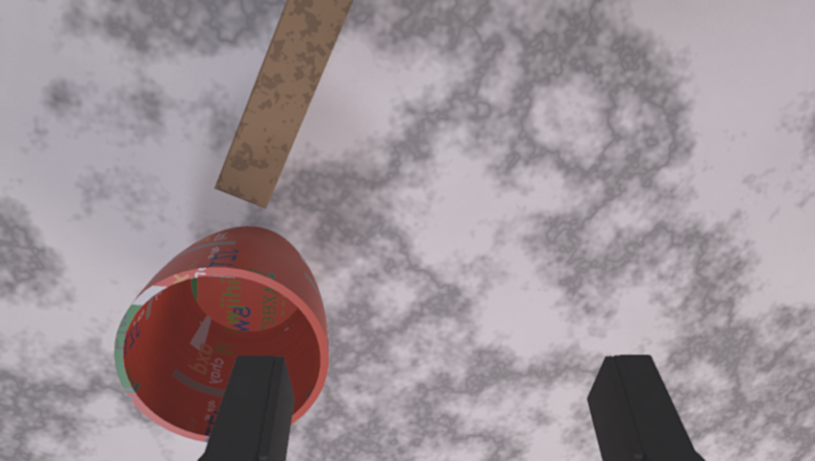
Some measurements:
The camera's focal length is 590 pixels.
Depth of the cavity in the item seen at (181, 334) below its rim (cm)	5
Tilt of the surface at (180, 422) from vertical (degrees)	2
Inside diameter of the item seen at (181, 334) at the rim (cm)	6
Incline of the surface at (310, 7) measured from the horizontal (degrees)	0
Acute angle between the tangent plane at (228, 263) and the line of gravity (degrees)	0
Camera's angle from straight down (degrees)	23
